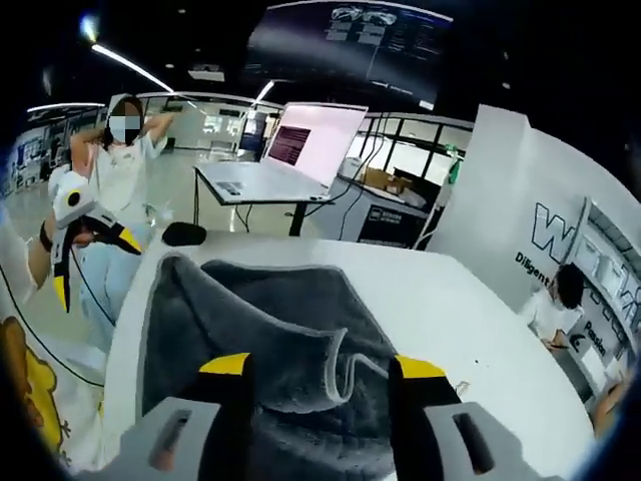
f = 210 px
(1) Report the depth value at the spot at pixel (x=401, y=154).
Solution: 153.7 in
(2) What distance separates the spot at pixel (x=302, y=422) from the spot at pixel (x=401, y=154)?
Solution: 186.7 in
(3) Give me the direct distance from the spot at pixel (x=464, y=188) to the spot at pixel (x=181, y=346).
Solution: 118.4 in
